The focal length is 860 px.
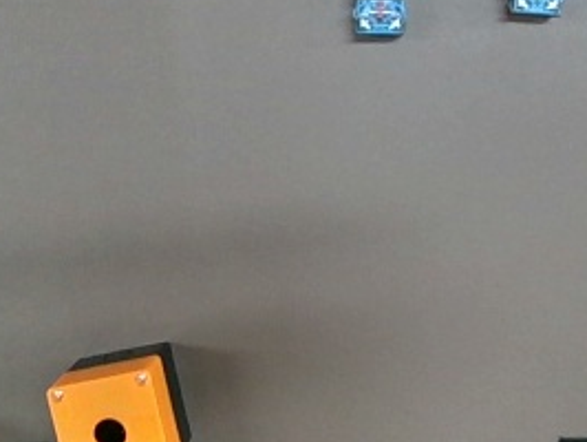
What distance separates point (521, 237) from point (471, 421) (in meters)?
0.142

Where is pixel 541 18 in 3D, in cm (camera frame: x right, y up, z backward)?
(17.6, 14.3, -58.5)

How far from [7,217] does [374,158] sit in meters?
0.271

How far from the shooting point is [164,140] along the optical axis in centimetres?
62.4

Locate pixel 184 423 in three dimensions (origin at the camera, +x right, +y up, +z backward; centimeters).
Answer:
(-7.9, -14.7, -65.0)

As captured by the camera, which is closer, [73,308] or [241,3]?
[241,3]

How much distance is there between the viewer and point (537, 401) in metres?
0.634

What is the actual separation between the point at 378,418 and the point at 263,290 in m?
0.128

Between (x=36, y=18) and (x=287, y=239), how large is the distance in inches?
9.46

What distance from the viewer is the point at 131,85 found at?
61.9 centimetres

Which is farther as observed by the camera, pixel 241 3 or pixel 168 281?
pixel 168 281

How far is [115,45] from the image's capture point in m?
0.615

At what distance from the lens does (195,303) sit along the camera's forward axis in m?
0.643

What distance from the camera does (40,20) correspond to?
2.024ft

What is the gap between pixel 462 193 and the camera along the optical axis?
0.612 meters

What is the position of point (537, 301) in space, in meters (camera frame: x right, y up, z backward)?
(0.179, -0.059, -0.621)

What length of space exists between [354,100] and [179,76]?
12.6 cm

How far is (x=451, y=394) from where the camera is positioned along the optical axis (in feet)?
2.095

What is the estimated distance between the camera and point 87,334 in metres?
0.653

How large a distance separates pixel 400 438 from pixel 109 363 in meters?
0.220
